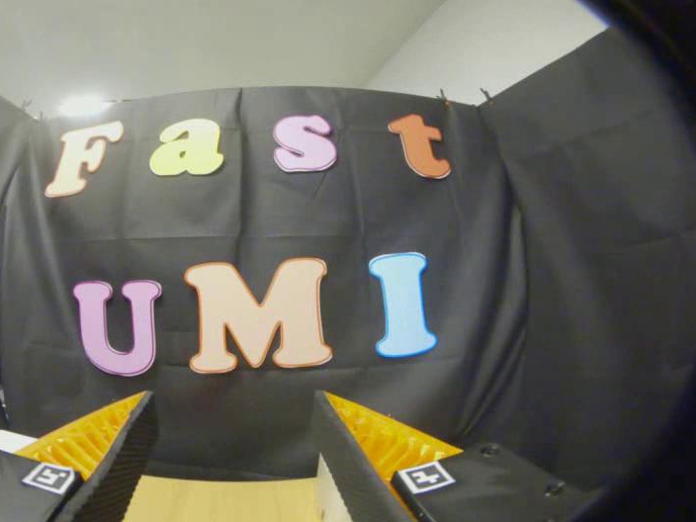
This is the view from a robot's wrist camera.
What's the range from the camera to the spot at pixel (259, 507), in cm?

The depth is 47.5 centimeters.

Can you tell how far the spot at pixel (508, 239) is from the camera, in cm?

Looks like 104.8 centimeters.

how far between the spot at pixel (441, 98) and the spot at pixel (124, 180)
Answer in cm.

I get 147.7 centimeters.

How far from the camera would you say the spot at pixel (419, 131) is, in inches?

I'd estimate 46.7 inches.

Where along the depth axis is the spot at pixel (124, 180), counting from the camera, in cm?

The spot at pixel (124, 180) sits about 76.5 centimeters away.

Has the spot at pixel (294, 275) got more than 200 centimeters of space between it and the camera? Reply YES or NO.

NO

